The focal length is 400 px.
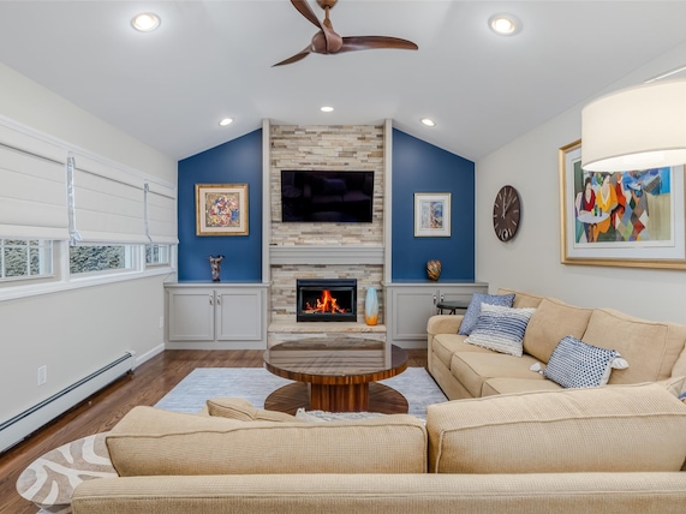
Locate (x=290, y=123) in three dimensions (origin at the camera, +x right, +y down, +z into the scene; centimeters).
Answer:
(-68, -172, 508)

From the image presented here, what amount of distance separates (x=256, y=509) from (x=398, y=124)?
4889 mm

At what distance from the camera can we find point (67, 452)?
1.99 meters

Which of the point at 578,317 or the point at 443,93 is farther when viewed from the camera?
the point at 443,93

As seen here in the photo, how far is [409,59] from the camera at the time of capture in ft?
10.9

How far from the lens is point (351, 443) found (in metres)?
0.90

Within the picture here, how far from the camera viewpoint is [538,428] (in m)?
0.91

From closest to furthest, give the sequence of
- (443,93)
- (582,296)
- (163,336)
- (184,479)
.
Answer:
1. (184,479)
2. (582,296)
3. (443,93)
4. (163,336)

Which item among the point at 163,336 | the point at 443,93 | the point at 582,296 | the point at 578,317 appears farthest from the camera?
the point at 163,336

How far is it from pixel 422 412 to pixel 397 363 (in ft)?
1.74

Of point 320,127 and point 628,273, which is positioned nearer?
point 628,273

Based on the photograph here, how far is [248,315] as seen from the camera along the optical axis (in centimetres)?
477

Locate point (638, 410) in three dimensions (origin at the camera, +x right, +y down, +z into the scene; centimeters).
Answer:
(70, 36, 95)

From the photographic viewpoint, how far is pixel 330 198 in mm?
5127

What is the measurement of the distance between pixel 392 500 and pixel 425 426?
20 cm

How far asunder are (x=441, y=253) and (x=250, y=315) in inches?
102

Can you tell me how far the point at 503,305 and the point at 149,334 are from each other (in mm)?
3659

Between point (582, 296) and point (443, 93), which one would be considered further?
point (443, 93)

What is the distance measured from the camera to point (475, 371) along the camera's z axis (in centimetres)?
254

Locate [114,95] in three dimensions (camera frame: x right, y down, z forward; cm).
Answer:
(-184, -130, 315)

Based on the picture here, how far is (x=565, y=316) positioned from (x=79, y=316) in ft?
11.8

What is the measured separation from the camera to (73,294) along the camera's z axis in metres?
3.03

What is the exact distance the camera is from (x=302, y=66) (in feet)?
11.6
